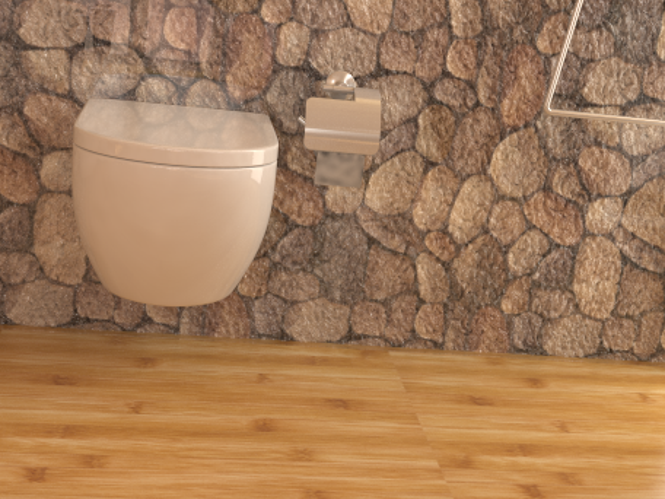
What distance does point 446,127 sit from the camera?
282 cm

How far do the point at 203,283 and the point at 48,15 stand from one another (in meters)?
0.66

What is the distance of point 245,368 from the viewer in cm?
272

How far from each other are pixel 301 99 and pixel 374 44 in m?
0.19

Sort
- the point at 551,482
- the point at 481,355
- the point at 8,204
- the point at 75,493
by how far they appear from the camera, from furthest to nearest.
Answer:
the point at 481,355, the point at 8,204, the point at 551,482, the point at 75,493

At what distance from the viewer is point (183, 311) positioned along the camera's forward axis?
9.38ft

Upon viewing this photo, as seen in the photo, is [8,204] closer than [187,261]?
No

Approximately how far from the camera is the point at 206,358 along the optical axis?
2.77 meters

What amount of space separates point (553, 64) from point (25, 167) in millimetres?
1137

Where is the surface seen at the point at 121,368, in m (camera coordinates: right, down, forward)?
(-0.42, 0.24, 2.66)

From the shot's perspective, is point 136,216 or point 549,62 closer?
point 136,216

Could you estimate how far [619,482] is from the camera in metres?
2.30

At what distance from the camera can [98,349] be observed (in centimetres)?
276

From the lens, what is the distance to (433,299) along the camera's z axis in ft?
9.55

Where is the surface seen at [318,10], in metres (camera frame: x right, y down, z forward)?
(-0.03, -0.50, 2.73)

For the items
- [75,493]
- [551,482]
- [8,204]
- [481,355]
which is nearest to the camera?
[75,493]

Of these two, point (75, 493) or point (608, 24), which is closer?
point (75, 493)

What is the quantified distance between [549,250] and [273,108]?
0.70m

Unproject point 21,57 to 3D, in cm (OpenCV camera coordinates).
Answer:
(-62, -39, 270)

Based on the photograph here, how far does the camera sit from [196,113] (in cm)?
266

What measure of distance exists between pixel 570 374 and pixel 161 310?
3.02 feet

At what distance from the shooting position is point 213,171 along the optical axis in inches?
89.9

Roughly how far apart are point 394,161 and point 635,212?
1.87 feet
